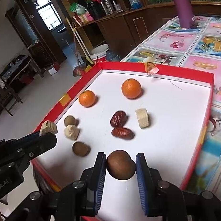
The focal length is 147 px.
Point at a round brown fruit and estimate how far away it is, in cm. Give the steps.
Pixel: (121, 164)
Endpoints: (110, 153), (130, 178)
Apparent span = sqrt((130 - 110)^2 + (178 - 153)^2) = 32 px
Real span ≈ 2.6 cm
Distance = focal length * real span / apparent span = 147 * 2.6 / 32 = 11.9 cm
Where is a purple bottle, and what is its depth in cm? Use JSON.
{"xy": [181, 0], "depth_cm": 33.8}
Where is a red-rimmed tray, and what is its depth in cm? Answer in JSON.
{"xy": [208, 110], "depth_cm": 16.7}
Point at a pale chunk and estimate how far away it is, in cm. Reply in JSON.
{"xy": [142, 118], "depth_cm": 18.8}
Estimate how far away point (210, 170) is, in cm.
13.9
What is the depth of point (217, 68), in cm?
23.8
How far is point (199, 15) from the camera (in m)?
0.48
